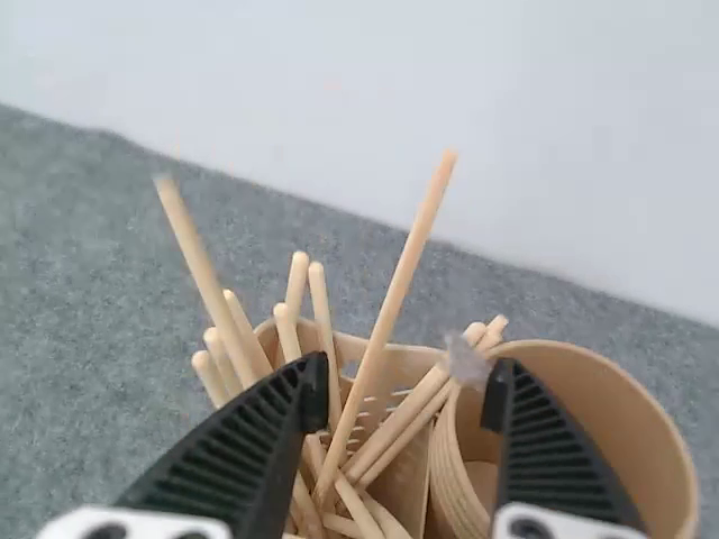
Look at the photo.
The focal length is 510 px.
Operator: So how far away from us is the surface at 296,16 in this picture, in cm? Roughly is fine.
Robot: roughly 35 cm
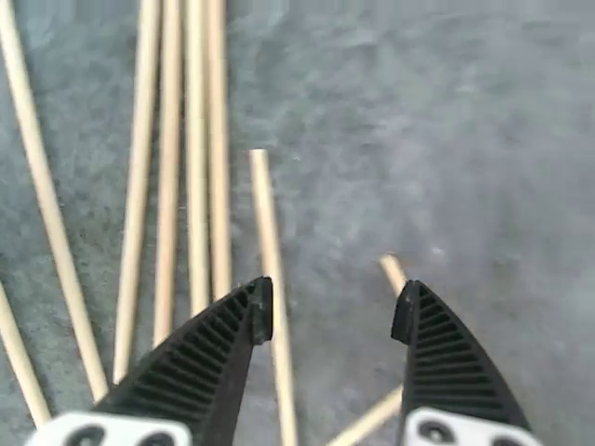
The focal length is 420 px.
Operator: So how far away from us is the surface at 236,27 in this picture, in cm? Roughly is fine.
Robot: roughly 16 cm
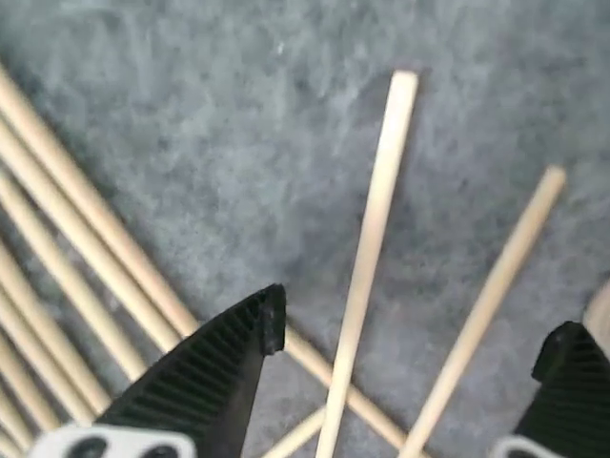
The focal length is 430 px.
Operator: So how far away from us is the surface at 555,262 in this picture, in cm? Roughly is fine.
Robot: roughly 12 cm
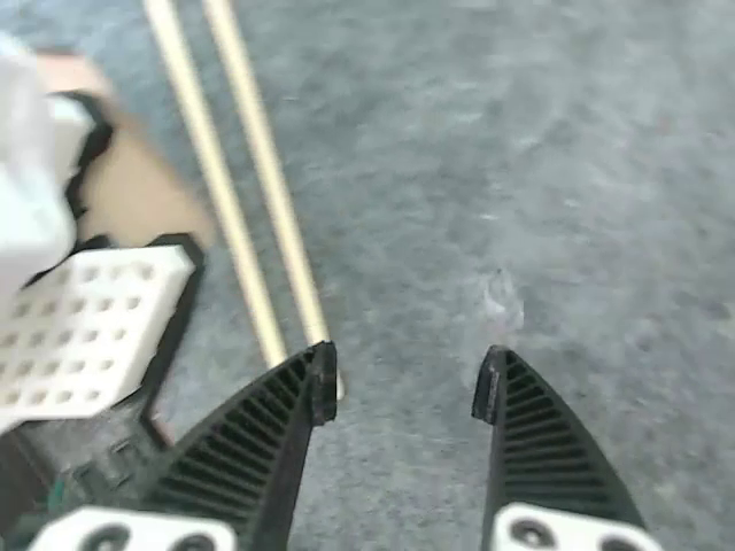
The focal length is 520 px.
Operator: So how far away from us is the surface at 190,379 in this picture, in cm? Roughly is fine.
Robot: roughly 18 cm
